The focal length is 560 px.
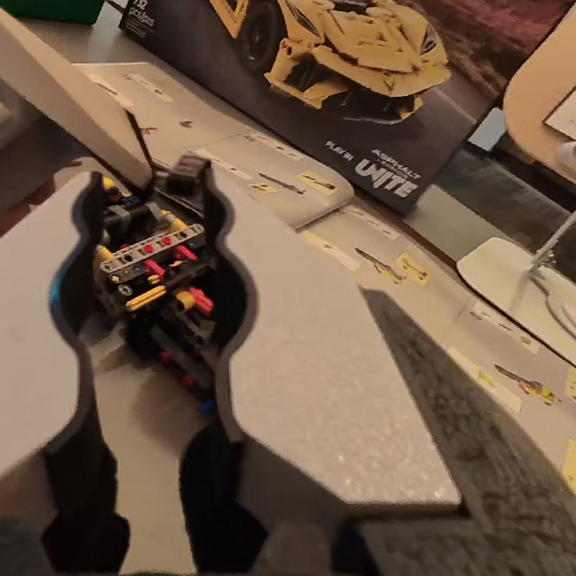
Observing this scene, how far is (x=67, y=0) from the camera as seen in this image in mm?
526

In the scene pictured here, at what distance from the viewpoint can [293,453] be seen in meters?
0.072

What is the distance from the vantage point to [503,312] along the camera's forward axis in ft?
1.715

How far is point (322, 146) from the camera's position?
573 mm

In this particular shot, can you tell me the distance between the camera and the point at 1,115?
0.141 meters

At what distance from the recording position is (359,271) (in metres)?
0.432

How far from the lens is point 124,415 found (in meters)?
0.242
